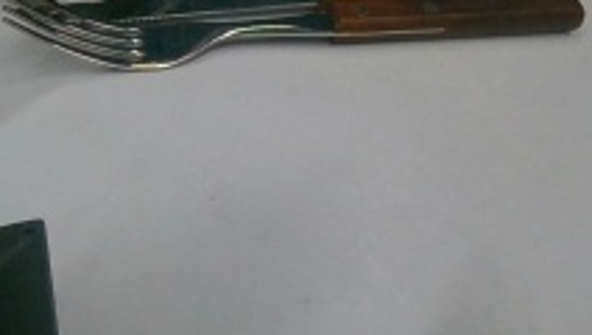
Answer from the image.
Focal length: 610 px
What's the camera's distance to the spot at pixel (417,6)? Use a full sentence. The range from the camera to the spot at pixel (417,6) is 0.223 m.
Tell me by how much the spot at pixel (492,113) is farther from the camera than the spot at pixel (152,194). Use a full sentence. The spot at pixel (492,113) is more remote from the camera than the spot at pixel (152,194) by 0.036 m.
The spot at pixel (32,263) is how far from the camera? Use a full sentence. The distance between the camera and the spot at pixel (32,263) comes out to 0.078 m.
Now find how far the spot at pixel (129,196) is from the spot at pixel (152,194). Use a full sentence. Taking depth into account, the spot at pixel (152,194) and the spot at pixel (129,196) are 0.006 m apart.
